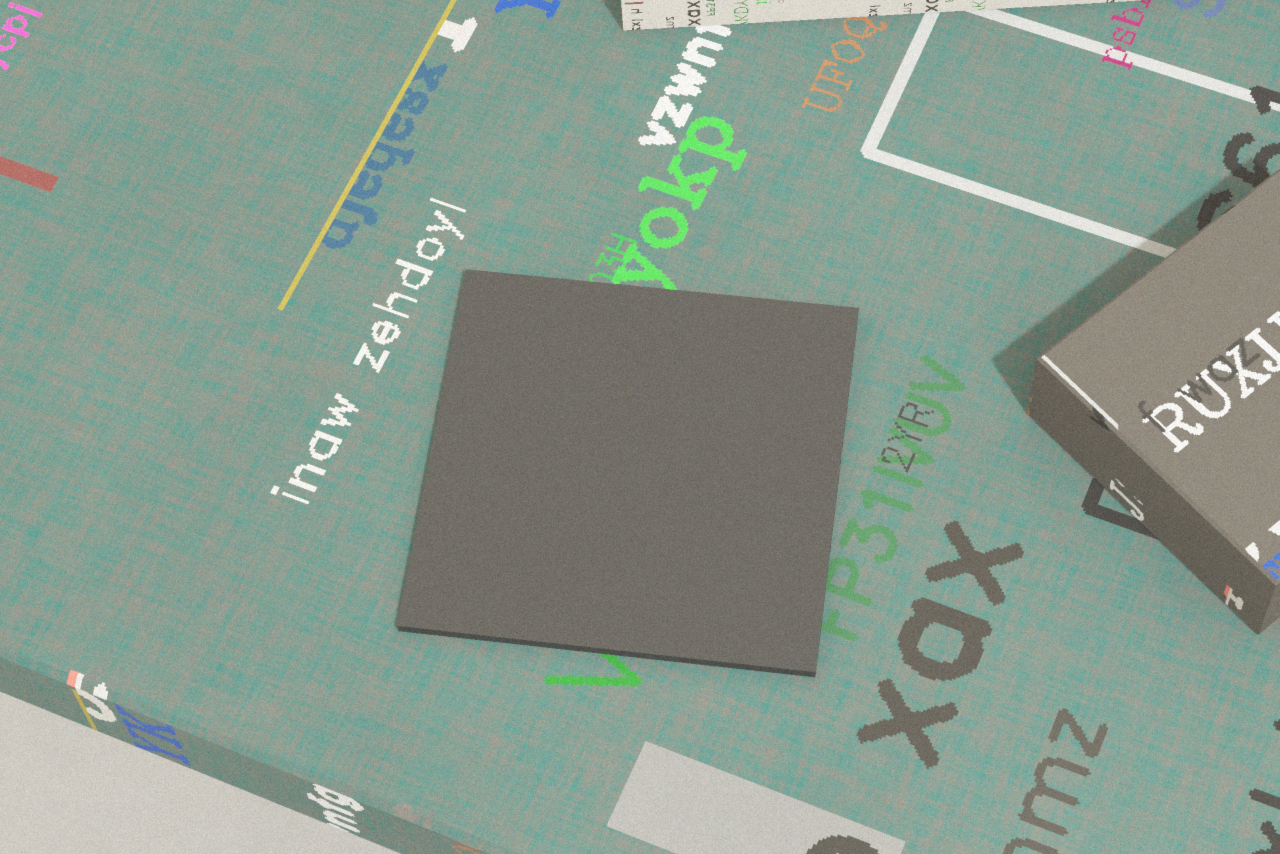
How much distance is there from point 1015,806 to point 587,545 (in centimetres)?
11.4

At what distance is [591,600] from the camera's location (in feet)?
2.180

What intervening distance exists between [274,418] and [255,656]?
0.202ft

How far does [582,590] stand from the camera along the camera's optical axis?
66.6 centimetres

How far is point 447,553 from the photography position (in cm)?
67.2

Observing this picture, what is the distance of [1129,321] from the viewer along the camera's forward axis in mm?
666

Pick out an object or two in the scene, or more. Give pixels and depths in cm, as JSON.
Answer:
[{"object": "tile", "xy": [634, 473], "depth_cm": 68.0}]

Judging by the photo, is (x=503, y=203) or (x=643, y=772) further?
(x=503, y=203)

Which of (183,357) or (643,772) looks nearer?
(643,772)

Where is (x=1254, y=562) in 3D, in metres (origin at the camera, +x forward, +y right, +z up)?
(0.636, 0.134, -0.029)

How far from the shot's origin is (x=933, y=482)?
0.679 m

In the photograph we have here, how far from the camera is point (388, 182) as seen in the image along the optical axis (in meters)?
0.724

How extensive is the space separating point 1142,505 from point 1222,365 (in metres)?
0.036

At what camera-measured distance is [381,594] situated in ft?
2.200

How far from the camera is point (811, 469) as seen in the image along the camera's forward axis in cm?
67.8

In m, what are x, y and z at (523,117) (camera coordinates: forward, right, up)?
(0.732, -0.029, 0.077)

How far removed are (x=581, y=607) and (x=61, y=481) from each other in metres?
0.128

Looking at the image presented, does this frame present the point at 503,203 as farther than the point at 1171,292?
Yes
